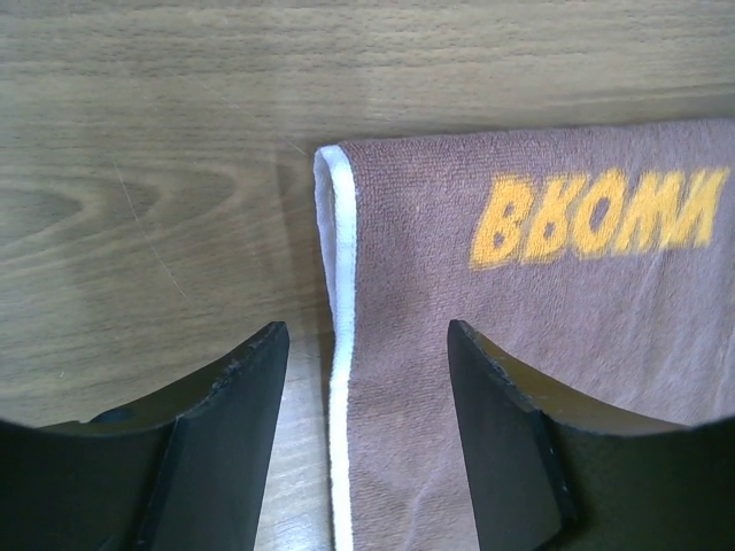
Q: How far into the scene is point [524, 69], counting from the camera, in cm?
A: Roughly 19 centimeters from the viewpoint.
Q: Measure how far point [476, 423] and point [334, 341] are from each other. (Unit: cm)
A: The distance is about 8 centimeters.
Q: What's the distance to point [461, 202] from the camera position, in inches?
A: Its depth is about 7 inches.
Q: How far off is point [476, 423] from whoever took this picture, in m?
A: Point [476, 423] sits about 0.11 meters away.
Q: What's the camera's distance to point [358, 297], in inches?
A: Roughly 6 inches.
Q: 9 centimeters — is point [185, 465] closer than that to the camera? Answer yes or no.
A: Yes
